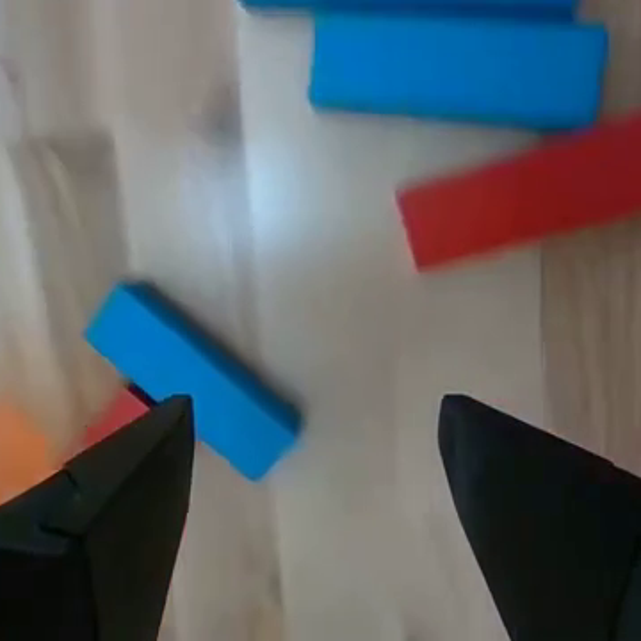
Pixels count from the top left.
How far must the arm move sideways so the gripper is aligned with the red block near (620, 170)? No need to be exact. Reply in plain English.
From here, 83 mm to the right.
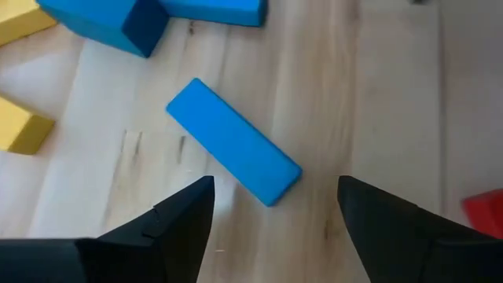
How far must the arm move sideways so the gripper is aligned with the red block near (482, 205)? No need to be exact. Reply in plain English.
From here, 94 mm to the right.
